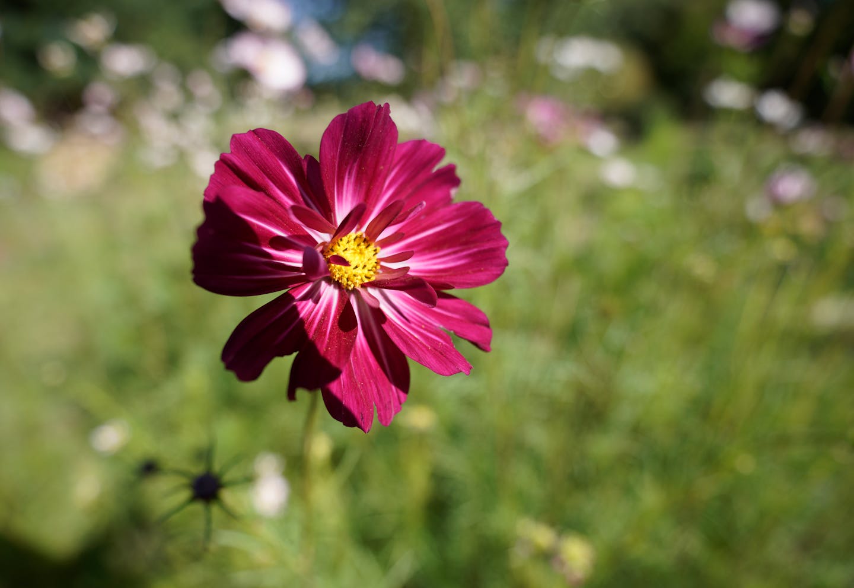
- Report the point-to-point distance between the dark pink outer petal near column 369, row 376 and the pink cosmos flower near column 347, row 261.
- approx. 1.1 inches
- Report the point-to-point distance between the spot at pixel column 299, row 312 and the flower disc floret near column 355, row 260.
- approx. 0.8 inches
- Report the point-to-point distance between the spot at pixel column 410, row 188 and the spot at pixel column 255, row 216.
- approx. 1.4 inches
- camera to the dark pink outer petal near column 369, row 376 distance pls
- approx. 5.0 inches
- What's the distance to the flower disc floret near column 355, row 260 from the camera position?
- approx. 5.5 inches
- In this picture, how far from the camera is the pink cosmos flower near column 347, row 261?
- approx. 5.3 inches
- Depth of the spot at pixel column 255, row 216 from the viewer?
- approx. 4.8 inches
